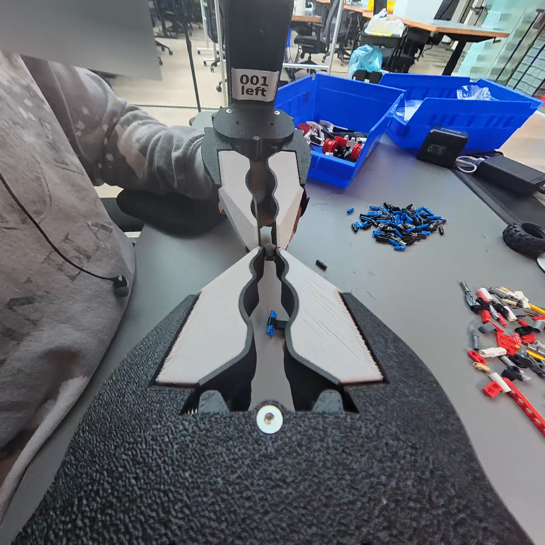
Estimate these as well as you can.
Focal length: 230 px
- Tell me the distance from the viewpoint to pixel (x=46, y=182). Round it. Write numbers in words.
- Eighteen centimetres.
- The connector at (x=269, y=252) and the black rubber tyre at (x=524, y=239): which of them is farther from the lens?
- The black rubber tyre.
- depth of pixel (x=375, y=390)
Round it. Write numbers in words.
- Six centimetres.
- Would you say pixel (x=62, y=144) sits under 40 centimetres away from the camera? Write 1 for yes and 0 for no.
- 1
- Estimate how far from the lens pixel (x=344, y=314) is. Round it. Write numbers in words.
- Nine centimetres.
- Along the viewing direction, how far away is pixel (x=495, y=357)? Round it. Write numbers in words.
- Twenty-three centimetres.
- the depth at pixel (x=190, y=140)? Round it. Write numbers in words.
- Twenty-eight centimetres.
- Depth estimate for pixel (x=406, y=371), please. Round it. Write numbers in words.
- Seven centimetres.
